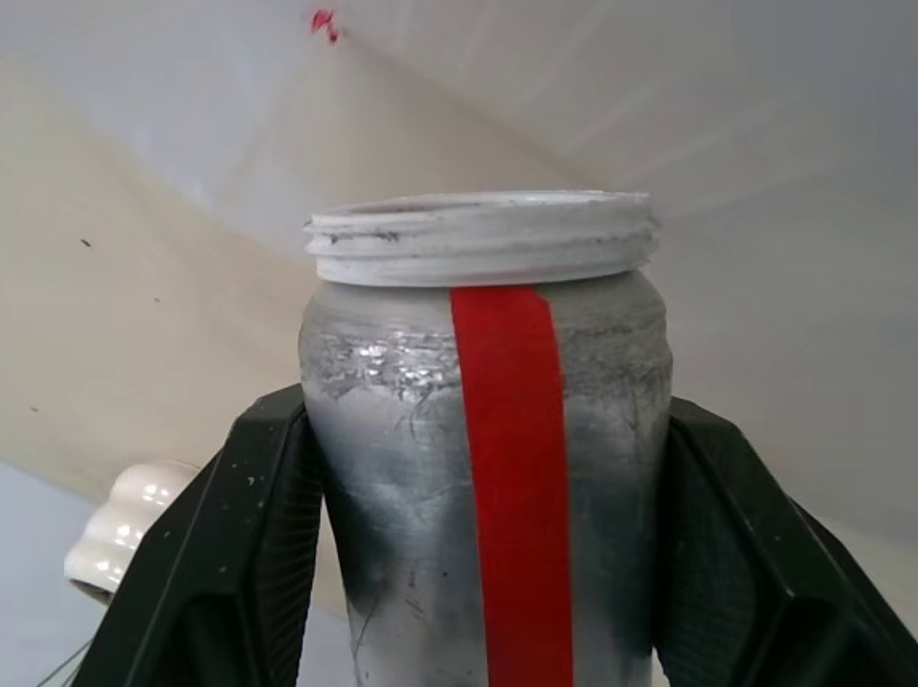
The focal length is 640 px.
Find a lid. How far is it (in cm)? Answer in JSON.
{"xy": [516, 236], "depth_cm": 6.5}
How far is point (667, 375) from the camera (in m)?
0.073
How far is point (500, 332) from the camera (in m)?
0.064
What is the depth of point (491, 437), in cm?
6.5
